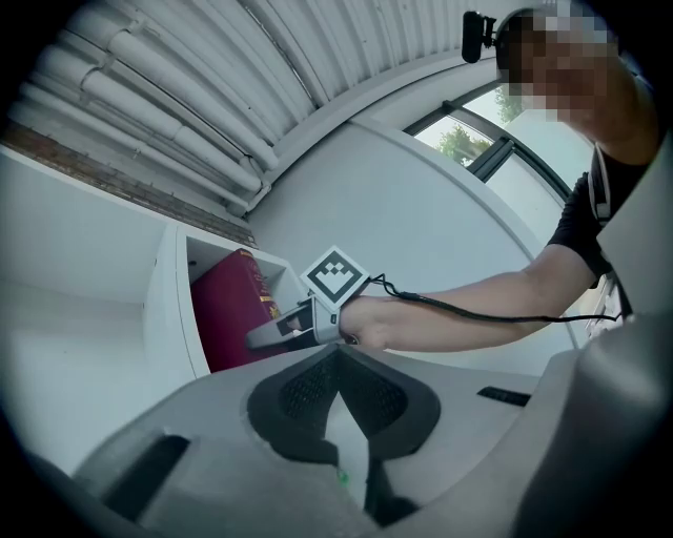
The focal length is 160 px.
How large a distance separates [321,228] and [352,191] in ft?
0.843

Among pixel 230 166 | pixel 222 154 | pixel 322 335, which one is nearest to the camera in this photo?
pixel 322 335

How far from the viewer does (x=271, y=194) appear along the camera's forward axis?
1.035 metres

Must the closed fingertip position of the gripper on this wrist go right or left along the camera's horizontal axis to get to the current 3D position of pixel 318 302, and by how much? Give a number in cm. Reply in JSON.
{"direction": "left", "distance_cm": 2.9}

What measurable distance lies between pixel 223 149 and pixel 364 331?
4.246 feet

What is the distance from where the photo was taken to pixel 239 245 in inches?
11.75

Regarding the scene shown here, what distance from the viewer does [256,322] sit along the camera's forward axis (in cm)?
21.0

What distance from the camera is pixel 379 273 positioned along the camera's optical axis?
0.662m

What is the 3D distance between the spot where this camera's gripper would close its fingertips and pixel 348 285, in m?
0.080

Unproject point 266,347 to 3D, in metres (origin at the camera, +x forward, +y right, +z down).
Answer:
(0.181, -0.089, 0.104)

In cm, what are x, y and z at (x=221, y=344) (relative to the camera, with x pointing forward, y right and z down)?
(21.1, -18.7, 12.7)

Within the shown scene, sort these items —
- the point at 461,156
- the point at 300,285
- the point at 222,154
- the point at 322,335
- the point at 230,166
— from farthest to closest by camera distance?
the point at 461,156, the point at 230,166, the point at 222,154, the point at 300,285, the point at 322,335

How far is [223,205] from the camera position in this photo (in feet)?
3.022

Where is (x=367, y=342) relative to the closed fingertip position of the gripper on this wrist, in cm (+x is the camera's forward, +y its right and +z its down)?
(6.3, 2.9, 3.5)

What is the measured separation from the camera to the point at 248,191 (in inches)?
30.69

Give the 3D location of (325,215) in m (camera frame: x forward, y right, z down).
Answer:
(0.822, -0.057, -0.268)

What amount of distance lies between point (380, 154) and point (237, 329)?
0.996 meters

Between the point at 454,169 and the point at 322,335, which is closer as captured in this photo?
the point at 322,335

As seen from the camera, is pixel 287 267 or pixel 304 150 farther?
pixel 304 150

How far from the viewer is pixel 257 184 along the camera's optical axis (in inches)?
30.04

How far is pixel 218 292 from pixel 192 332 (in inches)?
5.25

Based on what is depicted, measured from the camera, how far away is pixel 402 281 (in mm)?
621

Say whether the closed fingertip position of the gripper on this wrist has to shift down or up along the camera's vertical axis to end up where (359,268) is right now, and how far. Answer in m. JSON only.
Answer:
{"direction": "up", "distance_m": 0.051}

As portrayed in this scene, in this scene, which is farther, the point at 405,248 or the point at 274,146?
the point at 274,146

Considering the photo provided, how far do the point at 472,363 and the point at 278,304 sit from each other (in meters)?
0.744

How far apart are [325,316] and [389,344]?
8.2 centimetres

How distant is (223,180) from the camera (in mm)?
846
